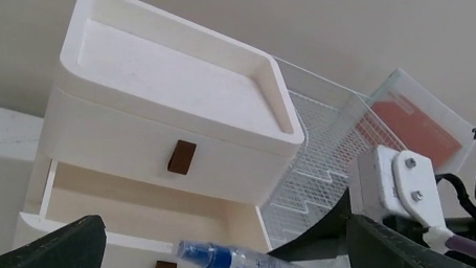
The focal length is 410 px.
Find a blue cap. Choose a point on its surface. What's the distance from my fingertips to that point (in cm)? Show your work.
Where the fingertips would meet: pixel (222, 223), depth ~ 14.9 cm
Blue cap: pixel (210, 257), depth ~ 29.1 cm
Ahead = object depth - fingertip depth = 29.1 - 14.9 = 14.2 cm
Right of the fingertips ~ -1.4 cm
Down from the fingertips ~ 3.9 cm
Distance = sqrt(ahead**2 + right**2 + down**2) = sqrt(14.2**2 + (-1.4)**2 + 3.9**2) = 14.8 cm
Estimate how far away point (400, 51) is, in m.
0.814
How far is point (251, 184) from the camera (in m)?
0.480
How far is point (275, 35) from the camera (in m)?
0.739
